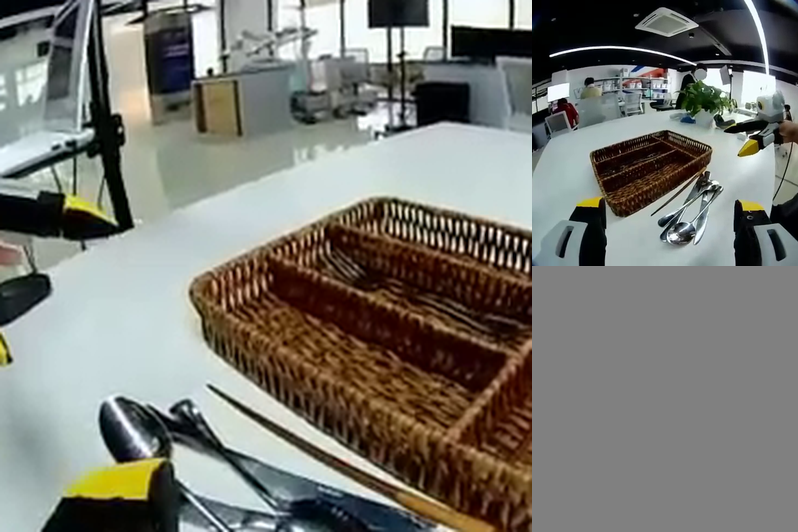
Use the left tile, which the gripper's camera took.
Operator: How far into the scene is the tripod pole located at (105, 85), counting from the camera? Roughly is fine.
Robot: About 797 millimeters.
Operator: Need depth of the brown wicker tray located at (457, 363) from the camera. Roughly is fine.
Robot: About 275 millimeters.
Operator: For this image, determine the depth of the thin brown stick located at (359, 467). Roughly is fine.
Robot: About 250 millimeters.
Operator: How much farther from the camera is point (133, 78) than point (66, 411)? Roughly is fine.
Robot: About 5394 millimeters.
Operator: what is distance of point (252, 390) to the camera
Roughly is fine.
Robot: About 332 millimeters.
